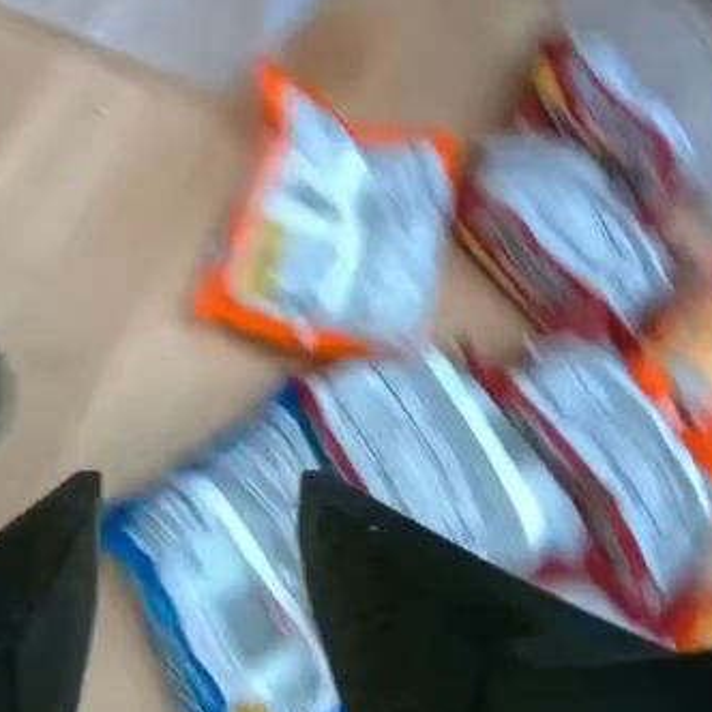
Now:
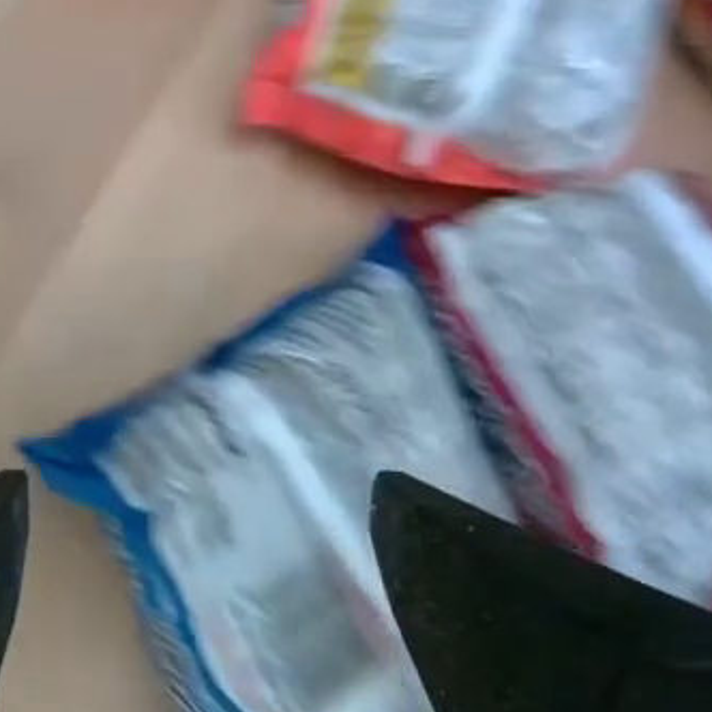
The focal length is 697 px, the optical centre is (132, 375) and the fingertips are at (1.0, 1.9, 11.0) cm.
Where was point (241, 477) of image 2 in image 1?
[205, 535]
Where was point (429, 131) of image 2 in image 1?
[308, 324]
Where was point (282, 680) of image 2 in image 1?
[231, 653]
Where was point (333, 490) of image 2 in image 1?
[258, 542]
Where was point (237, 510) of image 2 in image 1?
[204, 555]
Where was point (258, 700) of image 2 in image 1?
[217, 663]
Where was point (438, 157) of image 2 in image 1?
[313, 338]
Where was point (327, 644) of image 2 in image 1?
[257, 632]
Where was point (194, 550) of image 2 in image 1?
[180, 578]
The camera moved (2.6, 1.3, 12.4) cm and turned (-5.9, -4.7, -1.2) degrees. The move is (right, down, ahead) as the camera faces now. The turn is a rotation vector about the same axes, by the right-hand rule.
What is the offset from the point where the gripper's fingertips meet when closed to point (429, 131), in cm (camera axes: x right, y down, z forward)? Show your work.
Match in image 1: (308, 324)
Lens distortion: small
With the camera's turn undone = (308, 324) rotated by (5.9, 4.7, 1.2) degrees = (375, 253)
Parallax in y = 253 - 131 = 122 px
Pixels from centre = 253 - 375 = -122 px
Depth = (focal length * move down - pixels from centre * move ahead) / parallax = (697 * 1.3 - (-122) * 12.4) / 122 = (906.1 - (-1512.8)) / 122 = 2418.9 / 122 = 19.8 cm
Right of the camera = (x - centre x) * depth / focal length = (429 - 132) * 19.8 / 697 = 8.4 cm
Down from the camera = (y - centre y) * depth / focal length = (131 - 375) * 19.8 / 697 = -6.9 cm
From the fingertips = (right, down, depth) - fingertips = (8.4, -6.9, 19.8) - (1.0, 1.9, 11.0) = (7.4, -8.8, 8.8) cm
If I closed now, would that point be between the fingertips? no
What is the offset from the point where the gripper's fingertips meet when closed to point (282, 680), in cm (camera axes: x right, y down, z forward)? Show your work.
Match in image 1: (231, 653)
Lens distortion: small
With the camera's turn undone = (231, 653) rotated by (5.9, 4.7, 1.2) degrees = (281, 579)
Parallax in y = 579 - 680 = -101 px
Pixels from centre = 579 - 375 = 204 px
Depth = (focal length * move down - pixels from centre * move ahead) / parallax = (697 * 1.3 - 204 * 12.4) / (-101) = (906.1 - 2529.6) / (-101) = -1623.5 / (-101) = 16.1 cm
Right of the camera = (x - centre x) * depth / focal length = (282 - 132) * 16.1 / 697 = 3.5 cm
Down from the camera = (y - centre y) * depth / focal length = (680 - 375) * 16.1 / 697 = 7.0 cm
From the fingertips = (right, down, depth) - fingertips = (3.5, 7.0, 16.1) - (1.0, 1.9, 11.0) = (2.5, 5.1, 5.1) cm
If I closed now, would that point be between the fingertips? no
